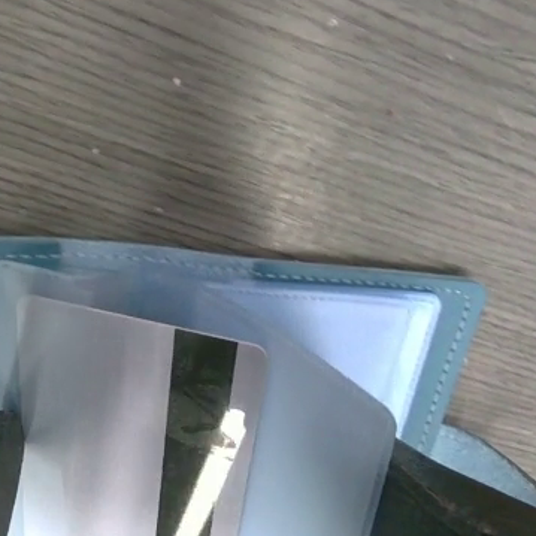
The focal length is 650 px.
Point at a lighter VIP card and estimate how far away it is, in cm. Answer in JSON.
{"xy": [138, 387], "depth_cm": 13.2}
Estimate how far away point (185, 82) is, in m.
0.13
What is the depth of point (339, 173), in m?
0.14
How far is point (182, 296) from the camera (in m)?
0.14
